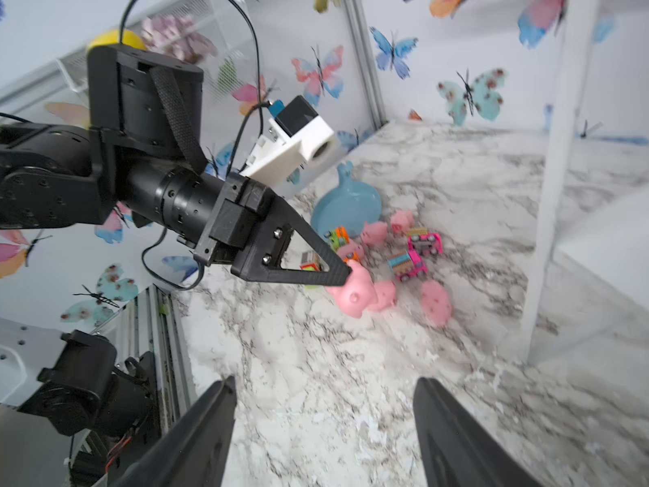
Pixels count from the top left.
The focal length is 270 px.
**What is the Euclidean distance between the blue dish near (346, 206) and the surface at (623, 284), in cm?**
43.3 cm.

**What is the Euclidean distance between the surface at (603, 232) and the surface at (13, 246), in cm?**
80.5 cm.

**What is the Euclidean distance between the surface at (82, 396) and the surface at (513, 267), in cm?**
54.2 cm.

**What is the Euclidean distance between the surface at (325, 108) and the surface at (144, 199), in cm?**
62.1 cm.

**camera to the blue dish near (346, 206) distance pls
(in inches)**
21.9 in.

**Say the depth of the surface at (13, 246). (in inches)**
19.0 in.

